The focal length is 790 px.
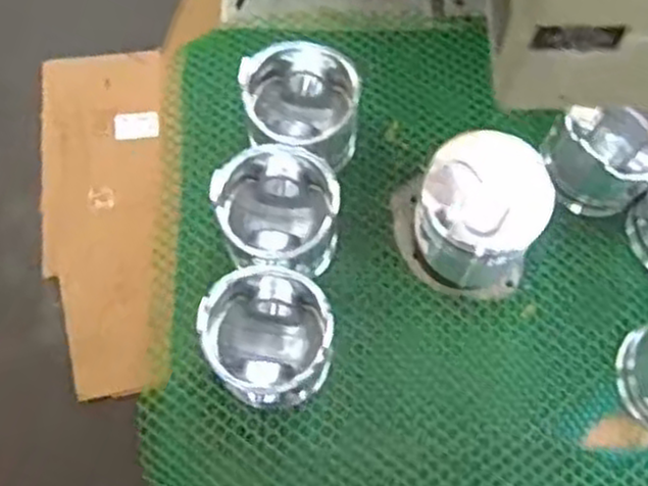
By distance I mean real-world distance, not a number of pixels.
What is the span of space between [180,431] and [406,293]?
20.8 centimetres

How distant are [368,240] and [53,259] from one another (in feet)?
3.20

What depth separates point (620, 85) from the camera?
30.9cm

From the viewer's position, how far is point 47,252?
1479 mm

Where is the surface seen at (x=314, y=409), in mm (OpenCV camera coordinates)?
(-7, 128, 611)

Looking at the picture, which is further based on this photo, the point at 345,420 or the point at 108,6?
the point at 108,6

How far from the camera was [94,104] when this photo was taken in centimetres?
163.1

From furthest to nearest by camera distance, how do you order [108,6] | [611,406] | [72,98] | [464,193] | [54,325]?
[108,6]
[72,98]
[54,325]
[611,406]
[464,193]

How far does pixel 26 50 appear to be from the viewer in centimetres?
195.7

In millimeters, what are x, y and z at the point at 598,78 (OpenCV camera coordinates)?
(106, -64, 304)

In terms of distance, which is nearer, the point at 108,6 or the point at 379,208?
the point at 379,208

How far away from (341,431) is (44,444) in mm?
1001

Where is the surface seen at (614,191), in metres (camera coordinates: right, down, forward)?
(0.236, -0.042, 0.639)

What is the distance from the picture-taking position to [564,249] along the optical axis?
0.66 meters

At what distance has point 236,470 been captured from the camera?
601 millimetres

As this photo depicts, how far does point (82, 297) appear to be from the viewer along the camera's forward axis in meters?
1.46

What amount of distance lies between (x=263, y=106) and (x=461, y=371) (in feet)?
0.89

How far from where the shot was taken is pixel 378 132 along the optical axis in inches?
27.33

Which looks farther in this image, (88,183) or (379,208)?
(88,183)

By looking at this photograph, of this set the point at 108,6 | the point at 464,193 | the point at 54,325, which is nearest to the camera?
the point at 464,193

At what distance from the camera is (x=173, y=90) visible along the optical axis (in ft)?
2.38

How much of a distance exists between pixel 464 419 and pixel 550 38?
1.295 ft

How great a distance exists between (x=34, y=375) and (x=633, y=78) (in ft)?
4.45
